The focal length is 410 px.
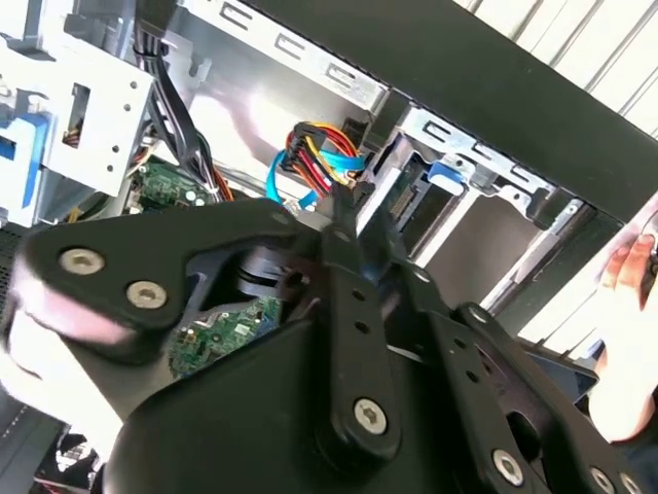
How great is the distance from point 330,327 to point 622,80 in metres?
0.379

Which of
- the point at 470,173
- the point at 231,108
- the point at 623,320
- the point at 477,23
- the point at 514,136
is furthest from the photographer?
the point at 623,320

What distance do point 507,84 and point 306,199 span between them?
7.02 inches

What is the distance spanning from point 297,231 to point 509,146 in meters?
0.109

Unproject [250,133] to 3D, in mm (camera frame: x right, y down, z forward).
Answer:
(-65, -93, 341)

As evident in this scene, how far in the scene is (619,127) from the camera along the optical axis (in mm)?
169

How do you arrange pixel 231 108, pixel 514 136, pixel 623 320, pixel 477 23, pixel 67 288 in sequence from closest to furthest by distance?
pixel 67 288
pixel 477 23
pixel 514 136
pixel 231 108
pixel 623 320

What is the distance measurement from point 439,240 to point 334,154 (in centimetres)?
7.3

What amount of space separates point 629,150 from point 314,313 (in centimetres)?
16.5

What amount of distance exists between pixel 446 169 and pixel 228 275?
0.130 meters

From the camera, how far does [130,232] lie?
0.263 ft

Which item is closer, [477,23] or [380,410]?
[380,410]

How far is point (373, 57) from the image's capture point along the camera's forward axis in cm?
15.6

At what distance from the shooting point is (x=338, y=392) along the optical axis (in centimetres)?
6.5

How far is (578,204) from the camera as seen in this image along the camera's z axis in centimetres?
19.2

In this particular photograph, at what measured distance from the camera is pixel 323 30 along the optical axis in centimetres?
15.1

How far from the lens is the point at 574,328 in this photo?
456 millimetres

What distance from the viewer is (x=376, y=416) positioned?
65 millimetres

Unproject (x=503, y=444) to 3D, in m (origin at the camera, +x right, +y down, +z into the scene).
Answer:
(0.031, 0.035, 0.070)

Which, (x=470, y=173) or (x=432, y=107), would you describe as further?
(x=470, y=173)

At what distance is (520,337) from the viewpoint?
45.9cm

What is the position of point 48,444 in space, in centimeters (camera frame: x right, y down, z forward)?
(-23.7, 16.9, 34.1)
